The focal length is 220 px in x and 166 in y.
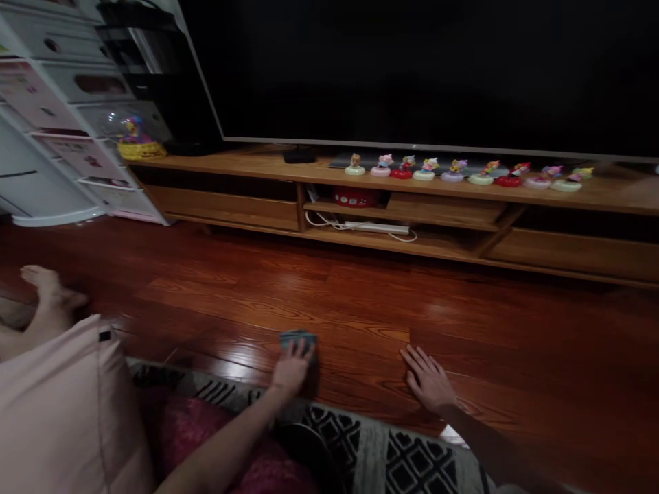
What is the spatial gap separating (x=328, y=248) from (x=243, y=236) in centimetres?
40.7

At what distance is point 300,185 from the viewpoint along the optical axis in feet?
2.085

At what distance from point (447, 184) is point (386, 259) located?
450 millimetres

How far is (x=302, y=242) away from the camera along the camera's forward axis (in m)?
0.971

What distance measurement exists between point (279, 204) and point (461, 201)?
533mm

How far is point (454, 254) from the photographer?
71.7cm

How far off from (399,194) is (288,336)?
0.627m

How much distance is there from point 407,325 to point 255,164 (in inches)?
31.85

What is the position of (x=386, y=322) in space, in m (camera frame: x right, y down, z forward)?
(0.175, 0.310, 0.676)

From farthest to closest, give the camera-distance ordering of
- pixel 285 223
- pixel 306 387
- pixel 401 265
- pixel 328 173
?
pixel 401 265, pixel 285 223, pixel 328 173, pixel 306 387

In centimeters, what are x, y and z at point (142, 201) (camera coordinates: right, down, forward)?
(-84.8, -27.7, 94.7)

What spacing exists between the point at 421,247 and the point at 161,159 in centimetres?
93.2

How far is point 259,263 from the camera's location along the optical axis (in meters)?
0.869

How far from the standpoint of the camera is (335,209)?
2.260ft

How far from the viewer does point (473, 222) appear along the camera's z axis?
635 mm

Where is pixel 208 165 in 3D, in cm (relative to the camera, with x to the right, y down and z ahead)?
(-37.4, -33.3, 64.8)

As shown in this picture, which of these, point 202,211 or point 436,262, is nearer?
point 202,211

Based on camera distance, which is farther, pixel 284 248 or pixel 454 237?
pixel 284 248

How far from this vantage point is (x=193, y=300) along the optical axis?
0.714m

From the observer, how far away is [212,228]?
1032mm

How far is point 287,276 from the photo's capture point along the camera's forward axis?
81.4 cm

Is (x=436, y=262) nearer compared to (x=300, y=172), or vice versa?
(x=300, y=172)

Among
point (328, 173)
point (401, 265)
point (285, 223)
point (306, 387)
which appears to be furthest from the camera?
point (401, 265)
